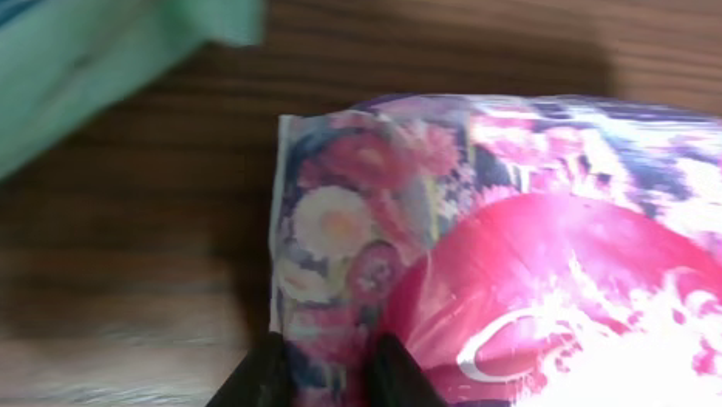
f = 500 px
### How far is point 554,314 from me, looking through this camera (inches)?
3.9 inches.

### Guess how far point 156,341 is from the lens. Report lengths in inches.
4.7 inches.

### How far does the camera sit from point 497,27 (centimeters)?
16.0 centimeters.

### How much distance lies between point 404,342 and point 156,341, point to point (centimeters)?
6.7 centimeters.

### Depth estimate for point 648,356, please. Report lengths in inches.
4.2 inches.

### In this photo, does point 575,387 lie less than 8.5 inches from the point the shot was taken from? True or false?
True.

